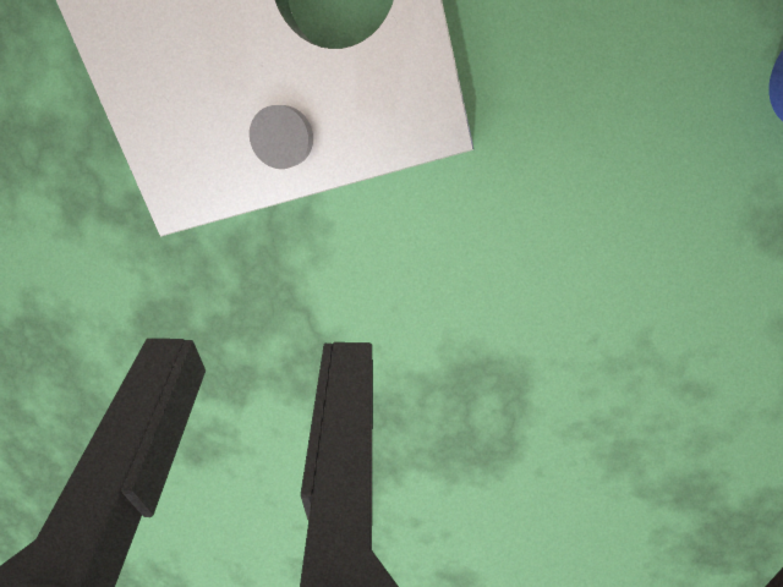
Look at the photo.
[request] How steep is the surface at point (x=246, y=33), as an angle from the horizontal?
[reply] 0 deg
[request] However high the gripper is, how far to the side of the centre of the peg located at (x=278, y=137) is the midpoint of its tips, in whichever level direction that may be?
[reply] 2.1 inches
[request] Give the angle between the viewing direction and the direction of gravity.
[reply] 22 deg
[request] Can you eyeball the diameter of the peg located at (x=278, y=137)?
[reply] 0.8 inches
